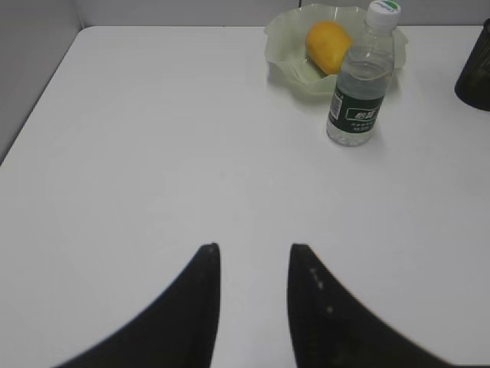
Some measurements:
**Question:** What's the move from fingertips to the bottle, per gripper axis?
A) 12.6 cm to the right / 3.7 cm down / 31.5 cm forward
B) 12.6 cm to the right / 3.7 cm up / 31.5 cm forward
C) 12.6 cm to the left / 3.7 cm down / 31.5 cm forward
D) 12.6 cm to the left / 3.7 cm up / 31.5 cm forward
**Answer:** B

